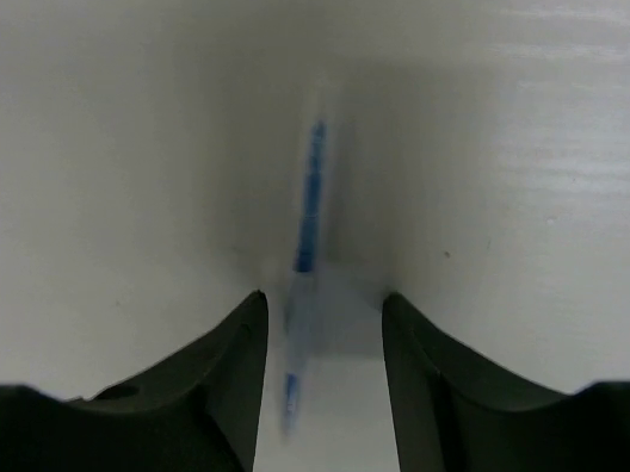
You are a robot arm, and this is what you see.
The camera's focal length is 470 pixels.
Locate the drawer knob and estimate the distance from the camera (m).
The camera can't see the drawer knob from here.

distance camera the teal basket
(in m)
I don't see a teal basket.

Locate a thin blue pen and estimate the distance from the camera (m).
308,210, 0.134 m

